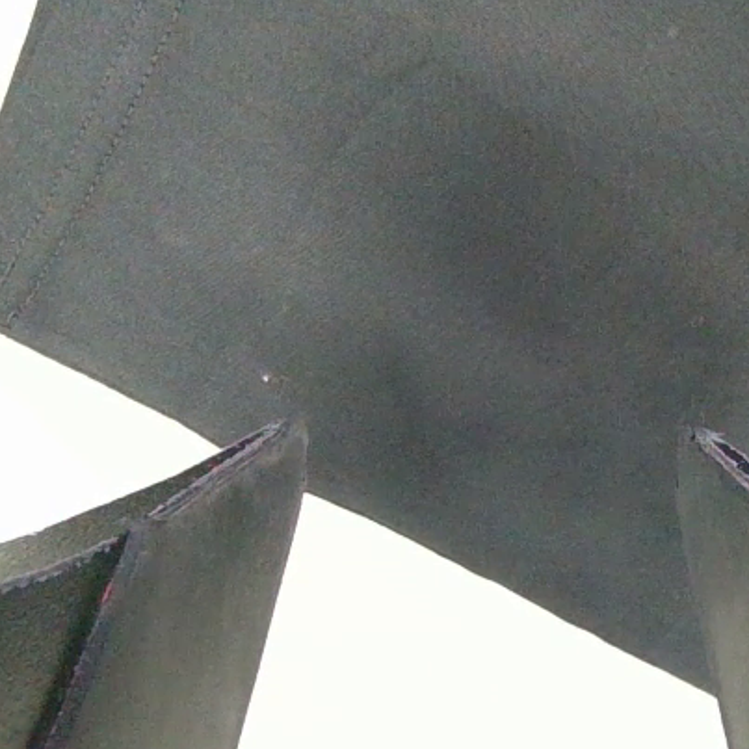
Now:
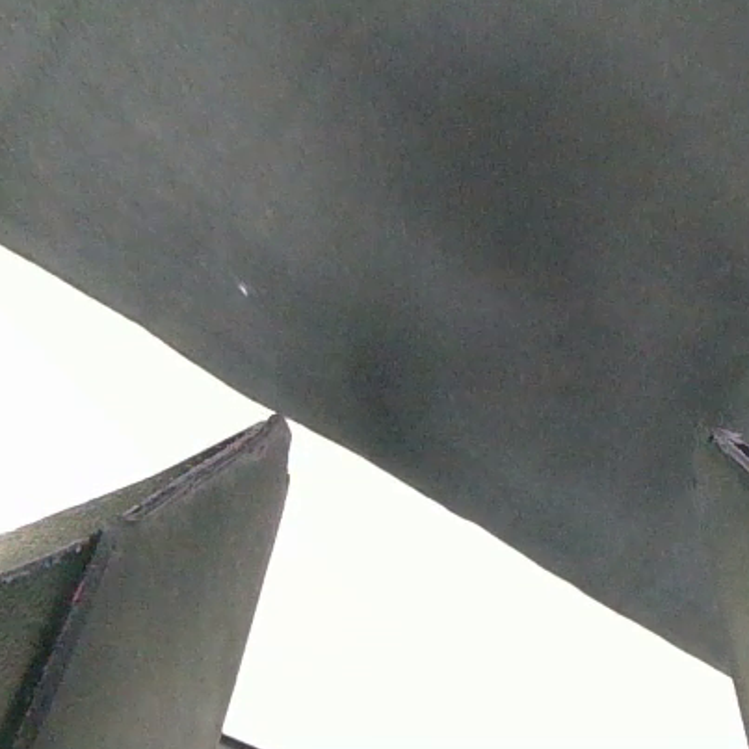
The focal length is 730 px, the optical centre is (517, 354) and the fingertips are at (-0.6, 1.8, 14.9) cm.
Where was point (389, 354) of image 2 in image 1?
[401, 426]
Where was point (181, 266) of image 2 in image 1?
[209, 363]
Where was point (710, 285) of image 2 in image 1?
[687, 336]
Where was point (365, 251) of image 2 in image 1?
[373, 336]
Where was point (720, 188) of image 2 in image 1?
[681, 250]
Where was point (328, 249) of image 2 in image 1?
[340, 337]
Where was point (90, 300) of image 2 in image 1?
[127, 400]
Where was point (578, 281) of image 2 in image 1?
[568, 344]
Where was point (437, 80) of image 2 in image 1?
[427, 180]
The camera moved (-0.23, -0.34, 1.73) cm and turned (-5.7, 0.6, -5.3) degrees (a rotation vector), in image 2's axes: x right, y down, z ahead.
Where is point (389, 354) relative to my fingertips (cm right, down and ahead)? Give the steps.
Match in image 1: (401, 426)
Lens distortion: small
Corrected for the turn = (401, 426) rotated by (5.7, -0.6, 5.3) degrees = (391, 342)
Shift in y = 342 - 354 = -12 px
Pixels from centre = 342 - 354 = -12 px
Depth = (focal length * move down - pixels from centre * move ahead) / shift = (730 * (-0.34) - (-12) * 1.73) / (-12) = (-248.2 - (-20.76)) / (-12) = -227.44 / (-12) = 19.0 cm
Right of the camera = (x - centre x) * depth / focal length = (389 - 517) * 19.0 / 730 = -3.3 cm
Down from the camera = (y - centre y) * depth / focal length = (354 - 354) * 19.0 / 730 = 0.0 cm
From the fingertips = (right, down, depth) - fingertips = (-3.3, 0.0, 19.0) - (-0.6, 1.8, 14.9) = (-2.7, -1.8, 4.1) cm
If I closed now, would that point be between the fingertips? no
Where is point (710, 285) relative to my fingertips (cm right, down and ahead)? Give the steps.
Match in image 1: (687, 336)
Lens distortion: small
Corrected for the turn = (687, 336) rotated by (5.7, -0.6, 5.3) degrees = (684, 279)
Shift in x = 684 - 710 = -26 px
Pixels from centre = 684 - 517 = 167 px
Depth = (focal length * move right - pixels from centre * move ahead) / shift = (730 * (-0.23) - 167 * 1.73) / (-26) = (-167.9 - 288.91) / (-26) = -456.81 / (-26) = 17.6 cm
Right of the camera = (x - centre x) * depth / focal length = (710 - 517) * 17.6 / 730 = 4.7 cm
Down from the camera = (y - centre y) * depth / focal length = (285 - 354) * 17.6 / 730 = -1.7 cm
From the fingertips = (right, down, depth) - fingertips = (4.7, -1.7, 17.6) - (-0.6, 1.8, 14.9) = (5.3, -3.5, 2.7) cm
If I closed now, would that point be between the fingertips? no
